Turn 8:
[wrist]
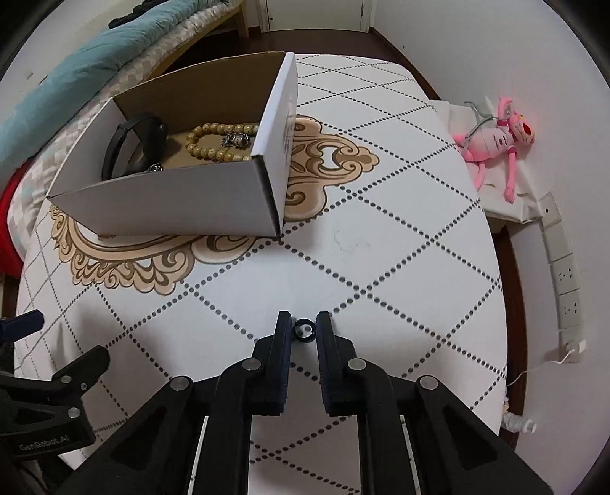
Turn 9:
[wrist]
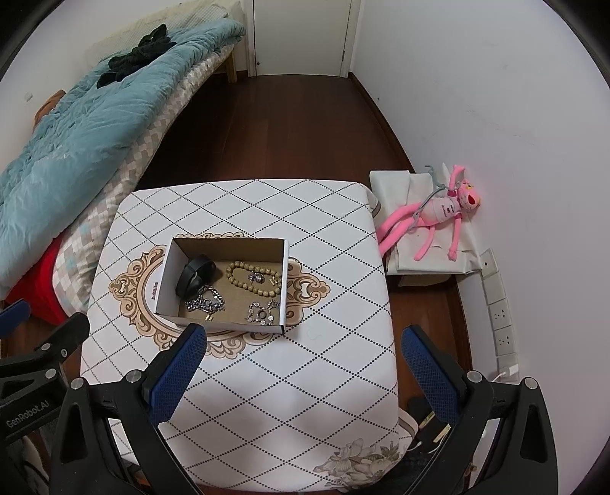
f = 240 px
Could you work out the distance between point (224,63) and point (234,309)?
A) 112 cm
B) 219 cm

B

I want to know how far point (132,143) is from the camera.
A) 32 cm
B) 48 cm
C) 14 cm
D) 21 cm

B

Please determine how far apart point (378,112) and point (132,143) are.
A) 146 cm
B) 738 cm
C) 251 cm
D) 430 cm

A

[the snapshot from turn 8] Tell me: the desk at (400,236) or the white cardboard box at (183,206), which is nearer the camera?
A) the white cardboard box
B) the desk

A

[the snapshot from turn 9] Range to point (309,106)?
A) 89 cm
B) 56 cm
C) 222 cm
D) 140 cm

D

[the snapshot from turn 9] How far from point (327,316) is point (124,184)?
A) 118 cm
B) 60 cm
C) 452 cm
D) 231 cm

B

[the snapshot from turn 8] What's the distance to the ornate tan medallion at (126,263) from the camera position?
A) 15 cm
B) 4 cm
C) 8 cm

A

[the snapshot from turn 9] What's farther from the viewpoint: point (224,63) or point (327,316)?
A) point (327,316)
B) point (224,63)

B

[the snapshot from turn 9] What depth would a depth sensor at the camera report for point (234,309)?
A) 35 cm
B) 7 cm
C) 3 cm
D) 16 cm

A

